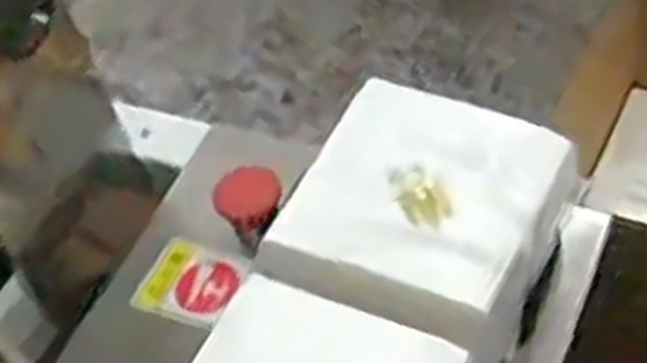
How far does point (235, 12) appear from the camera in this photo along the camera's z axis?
1.964 m

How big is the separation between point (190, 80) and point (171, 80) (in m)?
0.030

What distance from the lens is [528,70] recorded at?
1805mm

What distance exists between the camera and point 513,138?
577mm

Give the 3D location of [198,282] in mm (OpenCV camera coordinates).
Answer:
(-70, 57, 658)

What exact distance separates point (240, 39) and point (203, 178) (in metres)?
1.262

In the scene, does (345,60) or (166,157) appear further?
(345,60)

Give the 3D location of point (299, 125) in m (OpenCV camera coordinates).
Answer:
(-0.035, -0.087, 1.798)

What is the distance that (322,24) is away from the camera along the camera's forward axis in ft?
6.282

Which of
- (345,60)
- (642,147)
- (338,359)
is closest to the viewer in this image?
(338,359)

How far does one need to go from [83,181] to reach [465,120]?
0.254 meters

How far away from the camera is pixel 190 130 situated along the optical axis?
0.747 m

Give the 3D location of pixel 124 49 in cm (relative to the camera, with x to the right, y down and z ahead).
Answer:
(-32.6, -22.0, 194.8)

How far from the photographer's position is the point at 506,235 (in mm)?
546

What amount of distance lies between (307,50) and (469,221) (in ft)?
4.534

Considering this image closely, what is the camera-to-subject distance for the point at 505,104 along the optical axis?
6.154 feet

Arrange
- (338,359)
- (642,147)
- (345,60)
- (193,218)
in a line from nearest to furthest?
(338,359) < (193,218) < (642,147) < (345,60)

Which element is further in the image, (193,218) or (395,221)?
(193,218)

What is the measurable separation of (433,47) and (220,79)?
352 millimetres

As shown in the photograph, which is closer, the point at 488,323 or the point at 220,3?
the point at 488,323

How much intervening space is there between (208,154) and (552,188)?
0.805 ft

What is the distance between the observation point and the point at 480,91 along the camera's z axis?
187.3 cm

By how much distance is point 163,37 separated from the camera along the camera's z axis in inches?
76.85
